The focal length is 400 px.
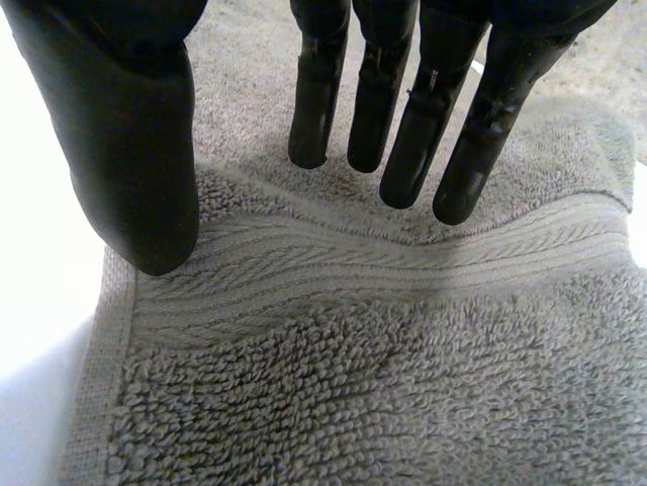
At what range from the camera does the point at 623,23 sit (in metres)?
0.486

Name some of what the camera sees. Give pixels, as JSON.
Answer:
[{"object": "towel", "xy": [404, 385]}]

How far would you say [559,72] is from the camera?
0.539 m

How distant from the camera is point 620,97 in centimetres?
51.2
